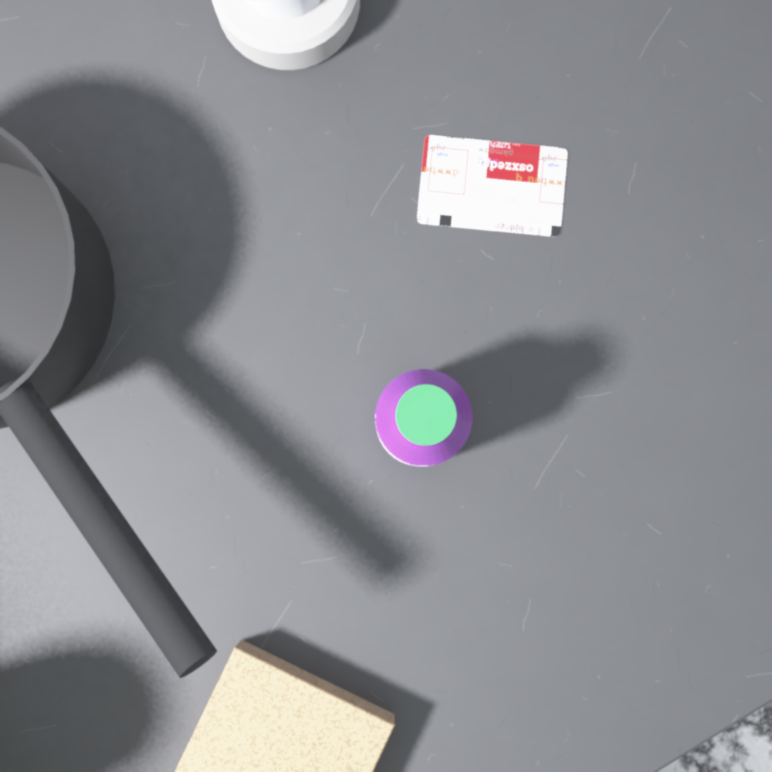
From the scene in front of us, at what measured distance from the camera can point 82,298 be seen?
0.59 m

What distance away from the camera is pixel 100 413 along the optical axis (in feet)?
2.15

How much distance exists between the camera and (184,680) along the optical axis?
646mm

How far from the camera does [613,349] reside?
0.66 metres

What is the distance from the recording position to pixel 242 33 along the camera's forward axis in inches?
25.12

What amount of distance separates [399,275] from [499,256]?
61 millimetres

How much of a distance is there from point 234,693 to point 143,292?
0.782 ft

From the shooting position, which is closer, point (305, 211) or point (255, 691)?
point (255, 691)

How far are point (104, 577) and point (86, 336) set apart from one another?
0.472 ft

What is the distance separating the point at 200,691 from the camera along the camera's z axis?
2.118 ft

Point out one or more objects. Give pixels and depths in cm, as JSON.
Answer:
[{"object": "bottle", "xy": [423, 418], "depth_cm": 55.3}]

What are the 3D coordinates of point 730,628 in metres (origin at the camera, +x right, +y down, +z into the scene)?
(0.201, 0.141, 0.648)

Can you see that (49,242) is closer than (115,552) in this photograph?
No

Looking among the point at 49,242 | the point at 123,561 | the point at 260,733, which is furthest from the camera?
the point at 49,242

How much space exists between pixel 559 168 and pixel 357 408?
7.41 inches

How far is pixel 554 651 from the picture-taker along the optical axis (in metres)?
0.65

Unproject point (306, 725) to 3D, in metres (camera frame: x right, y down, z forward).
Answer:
(-0.044, 0.188, 0.616)

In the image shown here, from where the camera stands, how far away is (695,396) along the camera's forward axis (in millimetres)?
658
